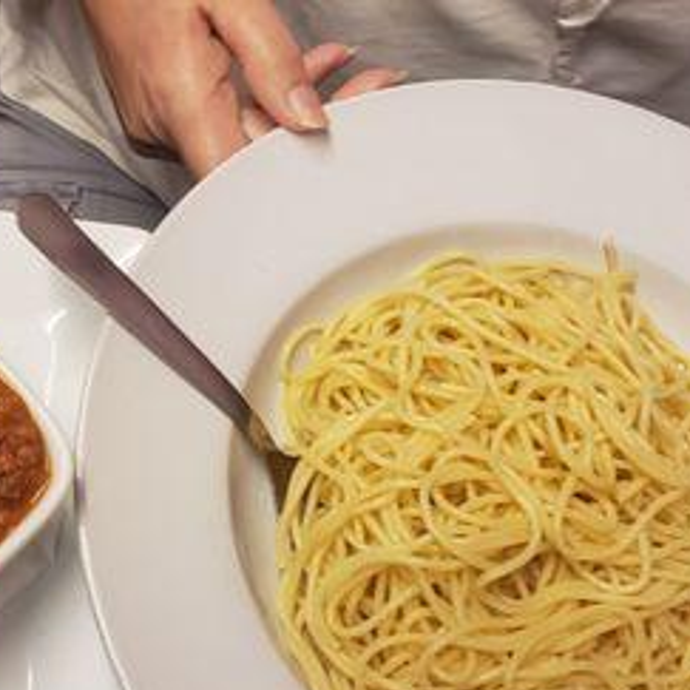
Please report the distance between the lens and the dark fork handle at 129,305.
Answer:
0.589 metres
